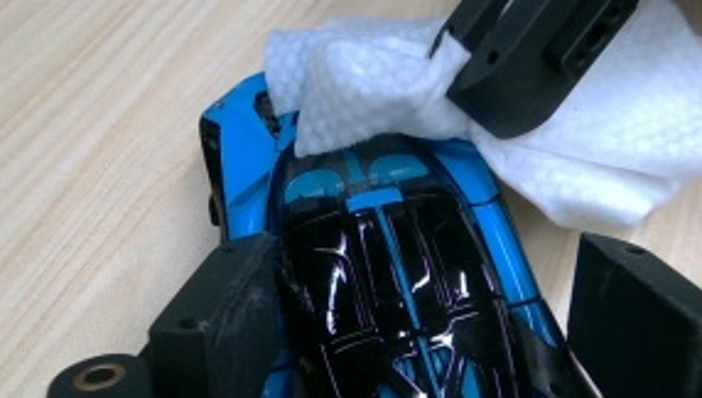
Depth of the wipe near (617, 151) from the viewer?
11.7 centimeters
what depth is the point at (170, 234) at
14.4 centimeters
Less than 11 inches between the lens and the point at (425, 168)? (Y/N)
Y
